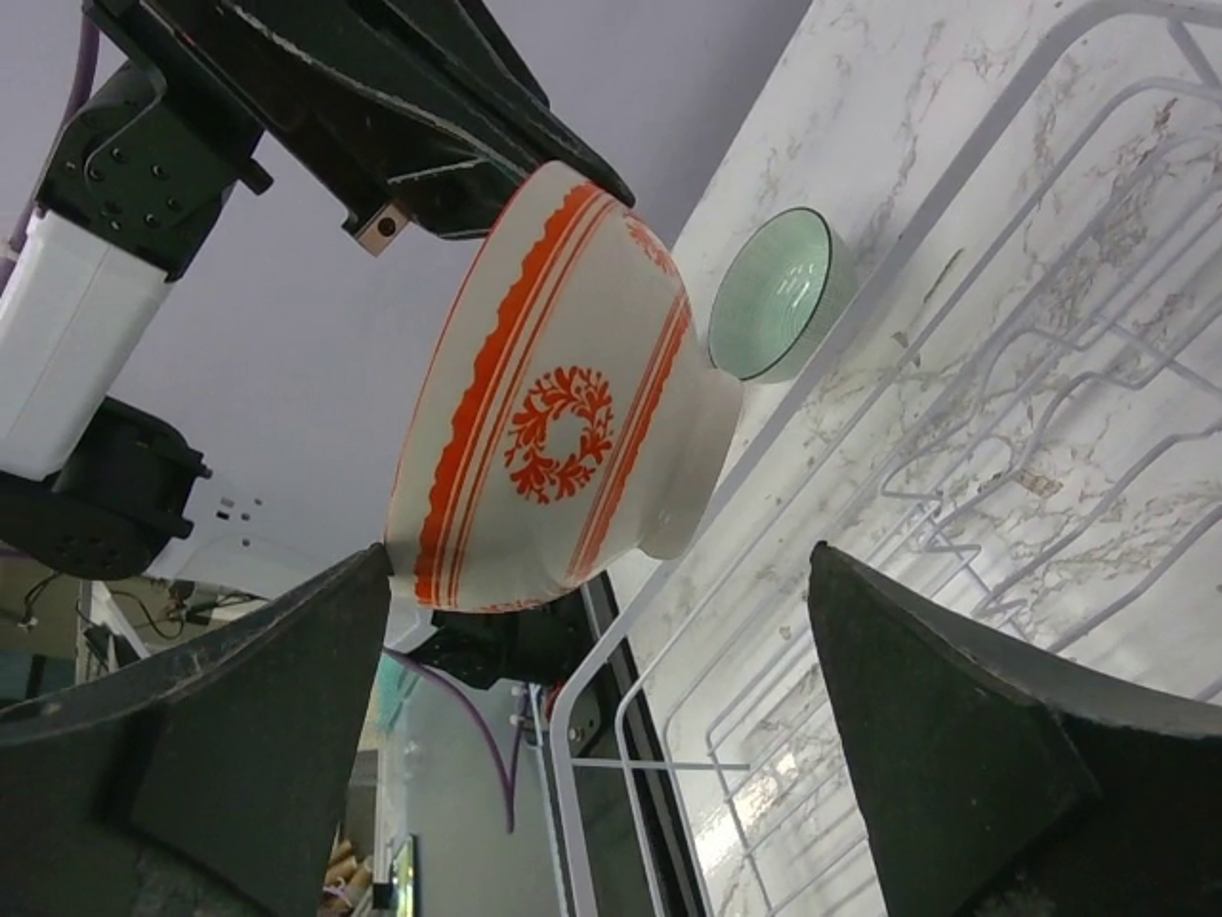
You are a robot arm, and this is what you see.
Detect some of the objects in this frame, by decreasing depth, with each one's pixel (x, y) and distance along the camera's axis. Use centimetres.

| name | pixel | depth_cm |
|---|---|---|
| light green bowl | [778, 300] | 50.5 |
| white wire dish rack | [1030, 446] | 33.6 |

